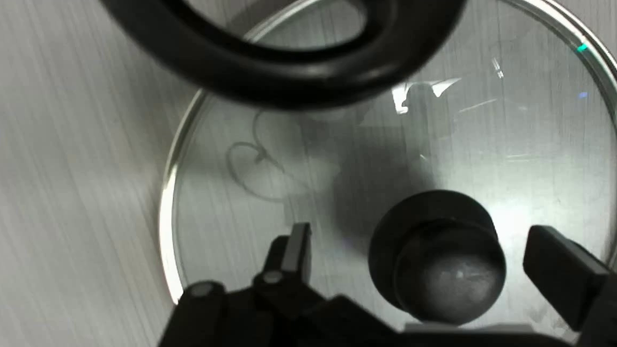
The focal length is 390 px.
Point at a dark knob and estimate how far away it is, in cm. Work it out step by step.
Position in the image: (436, 256)
Endpoints: (370, 248), (504, 263)
Span in pixels = √((504 - 370)² + (263 - 248)²) = 135 px
Actual span ≈ 5.5 cm
Depth = focal length · actual span / span in pixels = 390 · 5.5 / 135 = 15.9 cm
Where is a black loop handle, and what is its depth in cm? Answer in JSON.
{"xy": [331, 76], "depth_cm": 7.6}
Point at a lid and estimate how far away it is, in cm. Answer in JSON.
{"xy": [507, 127], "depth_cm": 19.9}
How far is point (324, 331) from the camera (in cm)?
8.7
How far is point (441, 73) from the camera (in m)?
0.19
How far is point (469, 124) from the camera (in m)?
0.20
